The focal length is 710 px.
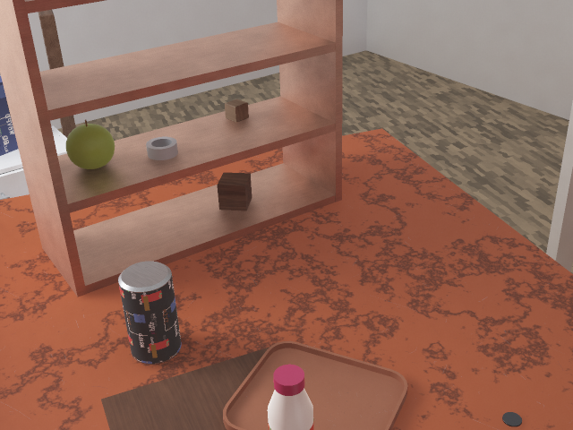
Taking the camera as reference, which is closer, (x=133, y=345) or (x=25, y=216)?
(x=133, y=345)

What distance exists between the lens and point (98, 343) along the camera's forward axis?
966 millimetres

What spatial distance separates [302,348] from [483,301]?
0.279m

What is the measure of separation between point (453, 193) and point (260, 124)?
37.5 centimetres

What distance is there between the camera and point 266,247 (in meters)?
1.163

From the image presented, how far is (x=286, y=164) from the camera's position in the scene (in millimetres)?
1397

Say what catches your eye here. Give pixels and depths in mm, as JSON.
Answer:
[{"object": "cube", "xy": [235, 191], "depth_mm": 1226}, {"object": "block", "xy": [236, 110], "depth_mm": 1220}]

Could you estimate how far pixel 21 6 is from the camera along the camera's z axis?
2.804 ft

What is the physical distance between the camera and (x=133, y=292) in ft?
2.840

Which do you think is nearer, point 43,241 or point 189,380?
point 189,380

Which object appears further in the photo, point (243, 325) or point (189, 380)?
point (243, 325)

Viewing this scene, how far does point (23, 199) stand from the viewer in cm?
133.9

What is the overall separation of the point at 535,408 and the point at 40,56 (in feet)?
10.246

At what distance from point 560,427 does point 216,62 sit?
684 millimetres

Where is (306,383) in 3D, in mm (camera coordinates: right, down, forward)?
(25, 208, 880)

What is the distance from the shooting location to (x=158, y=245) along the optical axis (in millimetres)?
1154

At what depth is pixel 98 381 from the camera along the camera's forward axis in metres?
0.902

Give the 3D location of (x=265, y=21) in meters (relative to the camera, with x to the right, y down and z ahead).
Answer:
(-0.119, -1.101, 4.056)
